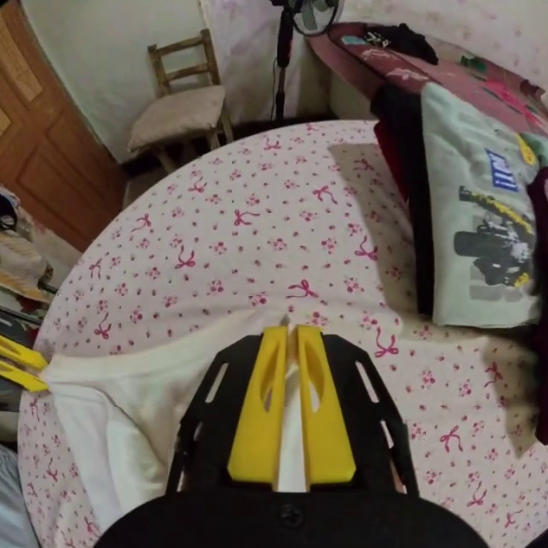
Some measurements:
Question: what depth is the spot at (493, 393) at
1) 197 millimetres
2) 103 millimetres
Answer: 1) 197 millimetres

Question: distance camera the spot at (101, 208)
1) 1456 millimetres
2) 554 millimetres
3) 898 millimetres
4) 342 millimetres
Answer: 1) 1456 millimetres

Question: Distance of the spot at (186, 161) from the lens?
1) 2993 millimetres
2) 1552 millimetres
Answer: 2) 1552 millimetres

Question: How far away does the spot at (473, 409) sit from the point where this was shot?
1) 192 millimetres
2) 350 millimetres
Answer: 1) 192 millimetres

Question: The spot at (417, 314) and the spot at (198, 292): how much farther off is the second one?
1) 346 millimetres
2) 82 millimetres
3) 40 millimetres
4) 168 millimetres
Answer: 3) 40 millimetres

